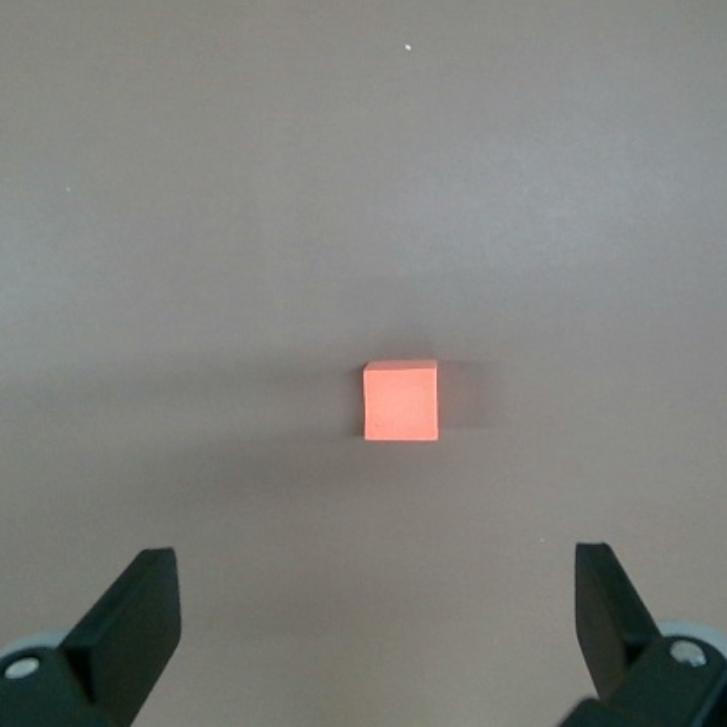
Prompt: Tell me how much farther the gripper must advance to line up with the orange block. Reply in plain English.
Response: Counting only the direction the gripper points, the orange block is ahead of the jaw tips by 39.1 centimeters.

